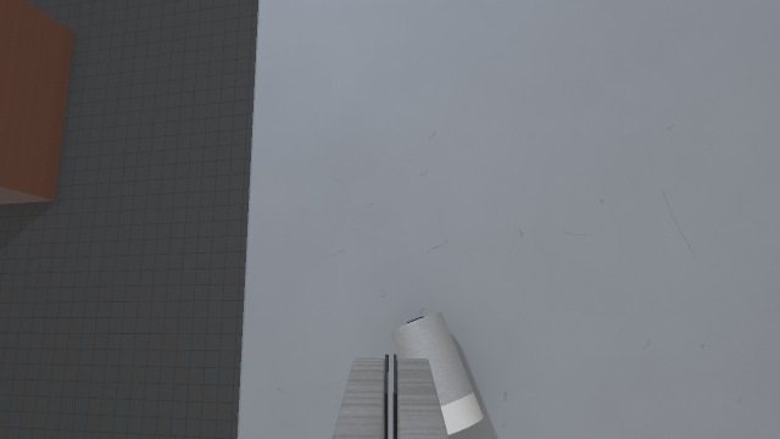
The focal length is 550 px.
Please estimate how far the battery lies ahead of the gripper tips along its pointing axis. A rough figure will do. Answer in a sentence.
Depth-wise, along the approach, the battery lies in front of the fingers by 116 mm.
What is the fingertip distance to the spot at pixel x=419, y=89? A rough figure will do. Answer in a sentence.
Distance from the claw tips to the spot at pixel x=419, y=89 is estimated at 207 mm.
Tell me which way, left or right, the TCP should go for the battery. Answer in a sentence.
Compared with the jaws, the battery is off to the right.
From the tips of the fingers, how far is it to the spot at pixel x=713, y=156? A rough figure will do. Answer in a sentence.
The Euclidean distance from the gripper fingertips to the spot at pixel x=713, y=156 is 213 mm.
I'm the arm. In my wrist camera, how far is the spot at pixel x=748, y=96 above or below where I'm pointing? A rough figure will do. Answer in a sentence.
The up/down move of the end effector in its own frame that lines it up with the spot at pixel x=748, y=96 is 56 mm up.
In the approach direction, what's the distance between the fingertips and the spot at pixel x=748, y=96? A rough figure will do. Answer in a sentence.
Ignoring sideways offset, the spot at pixel x=748, y=96 is ahead of the fingertips along the gripper's axis by 158 mm.
